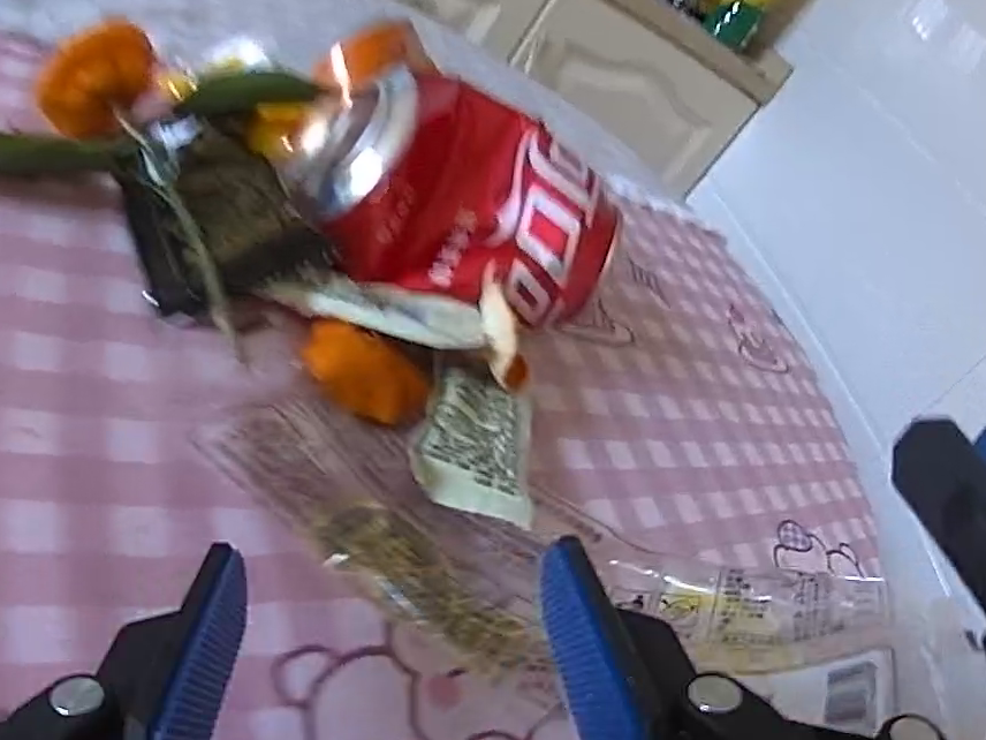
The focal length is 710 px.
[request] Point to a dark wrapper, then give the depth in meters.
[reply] 213,231, 0.200 m
